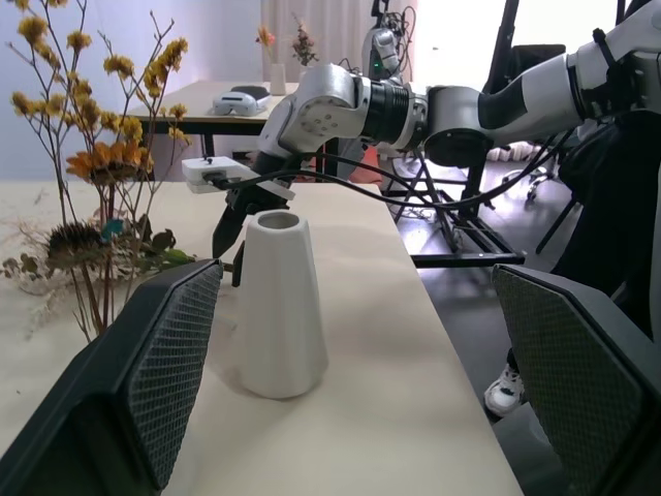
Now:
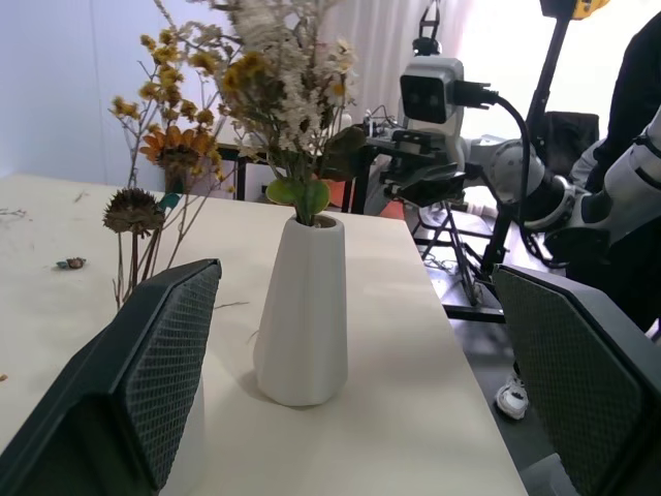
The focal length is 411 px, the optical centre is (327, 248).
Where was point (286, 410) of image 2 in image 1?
[272, 403]
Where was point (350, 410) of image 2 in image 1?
[334, 395]
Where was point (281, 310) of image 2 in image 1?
[254, 311]
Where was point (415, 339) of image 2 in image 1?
[393, 312]
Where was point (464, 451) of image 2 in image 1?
[445, 422]
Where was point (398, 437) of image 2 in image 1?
[381, 416]
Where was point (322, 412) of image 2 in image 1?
[307, 401]
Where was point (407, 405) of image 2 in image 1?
[389, 382]
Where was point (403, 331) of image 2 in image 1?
[381, 305]
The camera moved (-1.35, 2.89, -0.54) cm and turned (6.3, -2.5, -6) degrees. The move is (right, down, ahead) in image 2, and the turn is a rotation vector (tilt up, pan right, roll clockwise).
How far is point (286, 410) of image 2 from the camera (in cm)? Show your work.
Same point in image 1: (272, 403)
Lens distortion: small
Without the rotation = (272, 403) rotated by (-6.3, 2.5, 6) degrees = (269, 450)
Shift in y = 450 - 410 = 40 px
Pixels from centre = 450 - 248 = 202 px
Depth = (focal length * move down - pixels from centre * move ahead) / shift = (411 * 2.89 - 202 * (-0.54)) / 40 = (1187.79 - (-109.08)) / 40 = 1296.87 / 40 = 32.4 cm
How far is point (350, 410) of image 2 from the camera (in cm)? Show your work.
Same point in image 1: (334, 395)
Lens distortion: small
Without the rotation = (334, 395) rotated by (-6.3, 2.5, 6) degrees = (334, 449)
Shift in y = 449 - 410 = 39 px
Pixels from centre = 449 - 248 = 201 px
Depth = (focal length * move down - pixels from centre * move ahead) / shift = (411 * 2.89 - 201 * (-0.54)) / 39 = (1187.79 - (-108.54)) / 39 = 1296.33 / 39 = 33.2 cm
